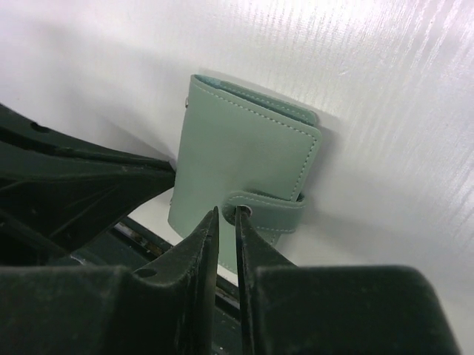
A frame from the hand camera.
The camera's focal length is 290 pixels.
(1) Is the strap rightward of where the gripper currently is?
Solution: yes
(2) How far are the fingers' ends from the green wallet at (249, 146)? Answer in m. Digits only.
Solution: 0.038
(3) For this image, determine the depth of the strap. Answer in m. Digits only.
Solution: 0.149
